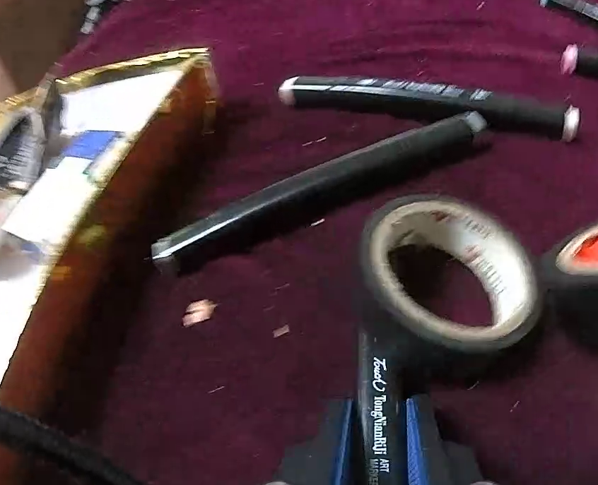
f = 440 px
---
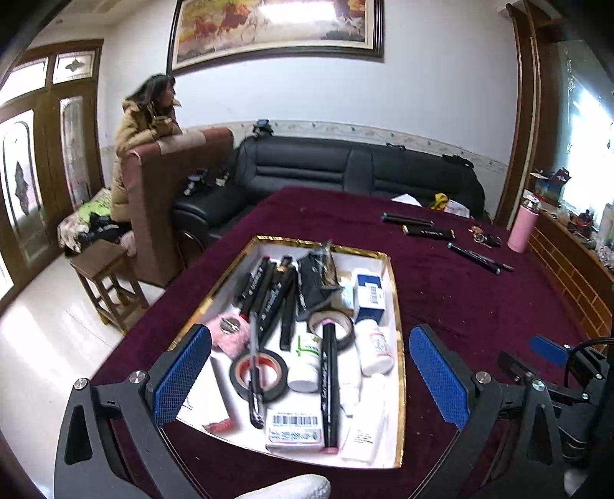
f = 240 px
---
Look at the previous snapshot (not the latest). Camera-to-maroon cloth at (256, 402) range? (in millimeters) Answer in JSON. {"value_mm": 132}
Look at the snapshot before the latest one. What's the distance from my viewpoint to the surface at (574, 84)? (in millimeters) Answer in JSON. {"value_mm": 185}
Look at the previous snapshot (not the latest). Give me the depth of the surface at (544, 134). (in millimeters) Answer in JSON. {"value_mm": 165}
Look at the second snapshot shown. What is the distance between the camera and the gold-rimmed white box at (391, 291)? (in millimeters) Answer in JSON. {"value_mm": 288}
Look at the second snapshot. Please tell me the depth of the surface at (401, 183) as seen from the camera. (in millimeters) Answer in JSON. {"value_mm": 1366}
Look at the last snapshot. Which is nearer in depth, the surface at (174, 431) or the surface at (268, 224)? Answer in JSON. {"value": "surface at (174, 431)"}
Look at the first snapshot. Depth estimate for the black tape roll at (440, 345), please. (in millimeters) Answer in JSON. {"value_mm": 106}
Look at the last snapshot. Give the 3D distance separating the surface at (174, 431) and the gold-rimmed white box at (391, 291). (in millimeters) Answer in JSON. {"value_mm": 297}
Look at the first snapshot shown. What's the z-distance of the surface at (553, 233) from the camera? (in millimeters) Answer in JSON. {"value_mm": 138}
